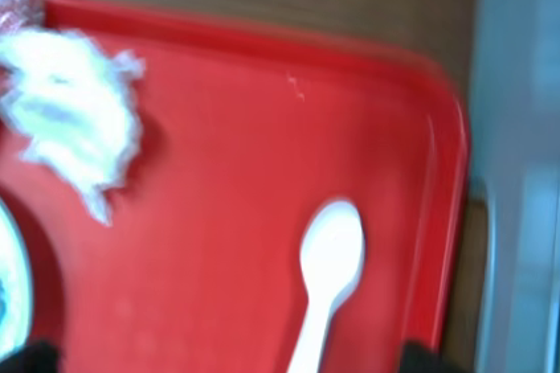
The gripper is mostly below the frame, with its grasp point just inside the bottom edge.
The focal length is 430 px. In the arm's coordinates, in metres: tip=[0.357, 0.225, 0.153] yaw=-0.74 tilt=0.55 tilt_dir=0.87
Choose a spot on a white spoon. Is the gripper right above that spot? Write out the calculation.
White spoon: at (334, 244)
Where the gripper would land: (233, 291)
Offset right in the image ~ 0.057 m
Offset up in the image ~ 0.028 m
Image right, in the arm's axes = (cos(yaw), sin(yaw)) = (cos(-0.74), sin(-0.74)) = (0.738, -0.674)
Image up, in the arm's axes = (-sin(yaw), cos(yaw)) = (0.674, 0.738)
Move = offset right * image right + offset up * image up = 0.057 * (0.738, -0.674) + 0.028 * (0.674, 0.738) = (0.061, -0.018) m
Target = tip + move = (0.357, 0.225) + (0.061, -0.018) = (0.418, 0.207) m
Distance to move = sqrt(0.061**2 + (-0.018)**2) = 0.064 m
Lined up (within 0.02 m)? 0.064 >= 0.02, so no
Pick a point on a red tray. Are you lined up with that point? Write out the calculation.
Red tray: at (297, 121)
Where the gripper would land: (233, 291)
Offset right in the image ~ 0.039 m
Offset up in the image ~ 0.103 m
Image right, in the arm's axes = (cos(yaw), sin(yaw)) = (cos(-0.74), sin(-0.74)) = (0.738, -0.674)
Image up, in the arm's axes = (-sin(yaw), cos(yaw)) = (0.674, 0.738)
Move = offset right * image right + offset up * image up = 0.039 * (0.738, -0.674) + 0.103 * (0.674, 0.738) = (0.098, 0.050) m
Target = tip + move = (0.357, 0.225) + (0.098, 0.050) = (0.455, 0.275) m
Distance to move = sqrt(0.098**2 + 0.050**2) = 0.110 m
Lined up (within 0.02 m)? 0.110 >= 0.02, so no
